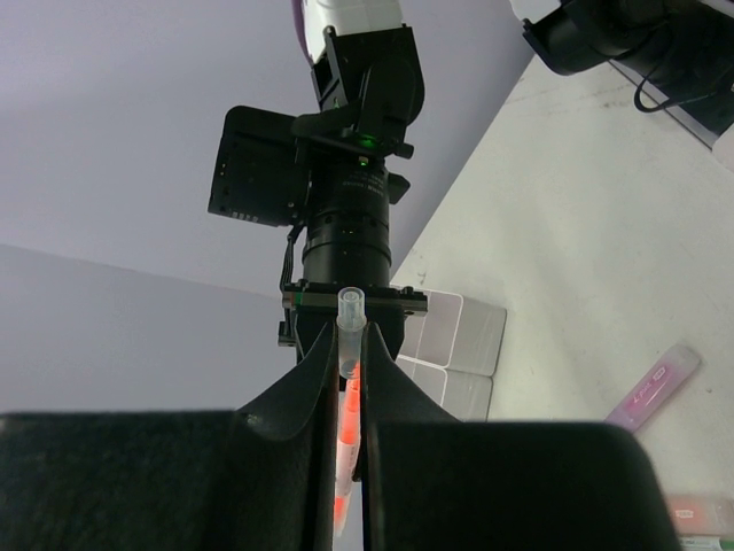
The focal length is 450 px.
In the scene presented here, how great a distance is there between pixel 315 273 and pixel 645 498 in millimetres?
247

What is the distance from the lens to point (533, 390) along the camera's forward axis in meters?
0.51

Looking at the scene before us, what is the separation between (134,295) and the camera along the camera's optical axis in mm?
913

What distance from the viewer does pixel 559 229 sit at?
526 millimetres

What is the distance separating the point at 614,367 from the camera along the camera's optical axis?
417 millimetres

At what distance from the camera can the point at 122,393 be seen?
77.4 cm

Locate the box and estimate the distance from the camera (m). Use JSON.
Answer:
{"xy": [459, 343], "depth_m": 0.555}

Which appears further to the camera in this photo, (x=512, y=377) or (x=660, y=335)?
(x=512, y=377)

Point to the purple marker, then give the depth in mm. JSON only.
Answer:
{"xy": [654, 388], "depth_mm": 368}

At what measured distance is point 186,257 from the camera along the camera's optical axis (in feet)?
3.09

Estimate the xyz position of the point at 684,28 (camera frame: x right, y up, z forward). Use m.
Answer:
(0.255, 0.206, 0.364)

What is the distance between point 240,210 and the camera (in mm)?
280

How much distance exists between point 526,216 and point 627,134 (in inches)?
6.17

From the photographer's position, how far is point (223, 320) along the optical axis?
0.95 meters

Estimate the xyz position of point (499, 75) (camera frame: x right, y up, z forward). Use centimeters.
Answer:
(20.0, 32.4, 70.8)

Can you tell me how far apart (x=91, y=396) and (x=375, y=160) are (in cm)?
71.5

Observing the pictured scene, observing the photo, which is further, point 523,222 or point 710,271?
point 523,222

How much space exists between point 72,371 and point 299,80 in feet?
2.05

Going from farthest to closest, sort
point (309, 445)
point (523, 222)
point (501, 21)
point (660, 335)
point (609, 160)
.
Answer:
point (501, 21)
point (523, 222)
point (609, 160)
point (660, 335)
point (309, 445)
